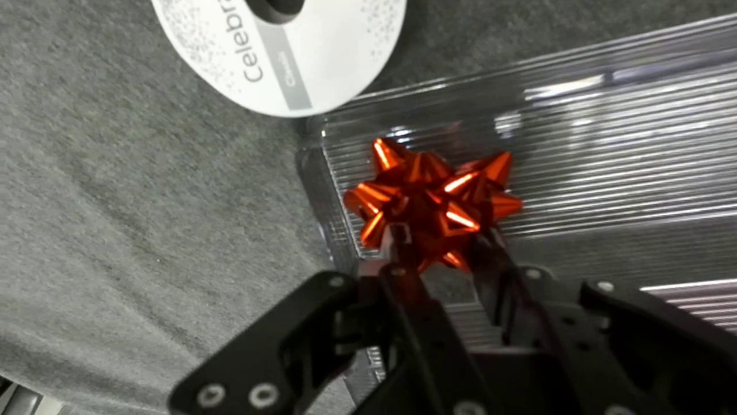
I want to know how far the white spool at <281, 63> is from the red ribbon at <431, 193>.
Roughly 7 centimeters
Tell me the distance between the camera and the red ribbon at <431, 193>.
Roughly 16 centimeters
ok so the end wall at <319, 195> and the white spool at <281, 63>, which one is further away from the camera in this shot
The end wall
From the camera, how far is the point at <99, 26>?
Roughly 16 centimeters
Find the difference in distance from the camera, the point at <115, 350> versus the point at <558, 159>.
Roughly 12 centimeters
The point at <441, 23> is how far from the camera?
Roughly 15 centimeters
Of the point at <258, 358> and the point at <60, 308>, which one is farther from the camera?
The point at <60, 308>
